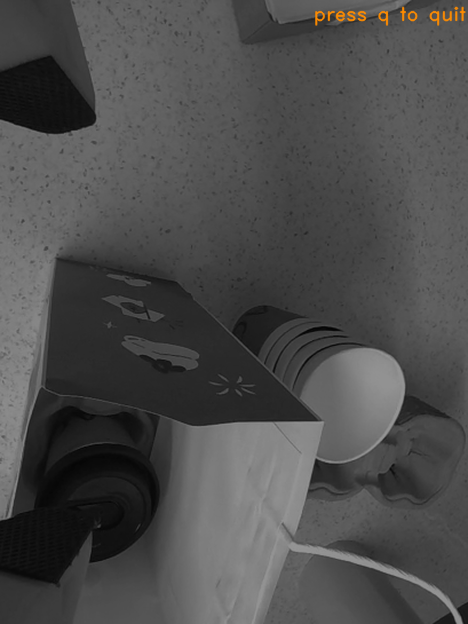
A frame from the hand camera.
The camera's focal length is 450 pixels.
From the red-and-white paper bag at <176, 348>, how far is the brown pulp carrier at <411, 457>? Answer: 15.1 inches
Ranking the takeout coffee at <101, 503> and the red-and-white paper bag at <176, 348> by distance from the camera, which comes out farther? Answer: the takeout coffee
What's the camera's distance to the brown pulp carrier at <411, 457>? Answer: 19.6 inches
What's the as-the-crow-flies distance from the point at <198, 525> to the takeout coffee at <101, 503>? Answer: 2.8 inches
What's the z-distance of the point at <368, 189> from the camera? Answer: 18.4 inches
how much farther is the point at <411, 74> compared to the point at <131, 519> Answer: 5.3 inches
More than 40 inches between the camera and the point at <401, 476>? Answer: no
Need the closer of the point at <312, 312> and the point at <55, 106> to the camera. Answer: the point at <55, 106>
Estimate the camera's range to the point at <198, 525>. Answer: 11.4 inches
